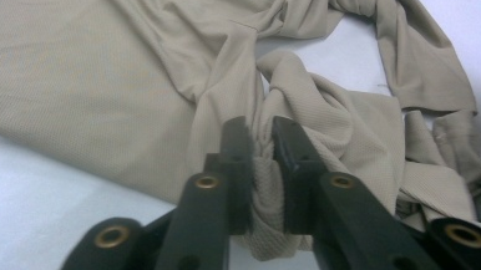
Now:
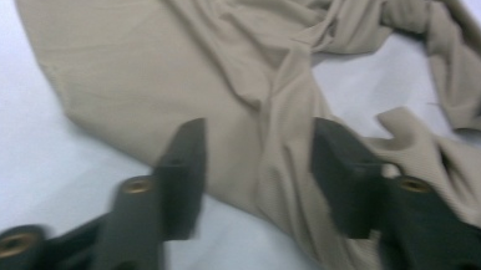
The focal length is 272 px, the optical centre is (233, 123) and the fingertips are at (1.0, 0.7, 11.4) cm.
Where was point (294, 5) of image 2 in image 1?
out of view
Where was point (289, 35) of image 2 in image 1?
[236, 20]
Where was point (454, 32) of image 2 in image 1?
[399, 14]
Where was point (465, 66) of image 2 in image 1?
[411, 47]
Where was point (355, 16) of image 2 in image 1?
[304, 1]
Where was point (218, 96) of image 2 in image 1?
[160, 91]
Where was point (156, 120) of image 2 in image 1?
[90, 121]
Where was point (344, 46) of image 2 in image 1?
[295, 30]
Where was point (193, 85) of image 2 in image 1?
[133, 81]
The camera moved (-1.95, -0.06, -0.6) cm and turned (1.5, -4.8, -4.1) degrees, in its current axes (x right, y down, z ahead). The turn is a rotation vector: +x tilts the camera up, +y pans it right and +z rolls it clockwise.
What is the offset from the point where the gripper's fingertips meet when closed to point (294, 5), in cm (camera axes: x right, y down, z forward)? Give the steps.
In image 1: out of view, so can't triangulate
Depth ≈ 23.9 cm
Right of the camera ≈ 5.5 cm
Down from the camera ≈ -10.5 cm
Offset = (right, down, depth) - fingertips = (5.5, -10.5, 23.9) - (1.0, 0.7, 11.4) = (4.5, -11.2, 12.5) cm
Between the fingers? no
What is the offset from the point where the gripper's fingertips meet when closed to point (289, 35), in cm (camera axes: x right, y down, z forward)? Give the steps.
In image 1: (236, 20)
Lens distortion: small
Without the rotation = (236, 20) rotated by (-1.5, 4.8, 4.1) degrees = (266, 29)
Shift in x = 266 - 289 = -23 px
Pixels from centre = 266 - 233 = 33 px
Depth = (focal length * move right - pixels from centre * move ahead) / shift = (272 * (-1.95) - 33 * (-0.6)) / (-23) = (-530.4 - (-19.8)) / (-23) = -510.6 / (-23) = 22.2 cm
Right of the camera = (x - centre x) * depth / focal length = (289 - 233) * 22.2 / 272 = 4.6 cm
Down from the camera = (y - centre y) * depth / focal length = (35 - 123) * 22.2 / 272 = -7.2 cm
Offset = (right, down, depth) - fingertips = (4.6, -7.2, 22.2) - (1.0, 0.7, 11.4) = (3.6, -7.9, 10.8) cm
Between the fingers? no
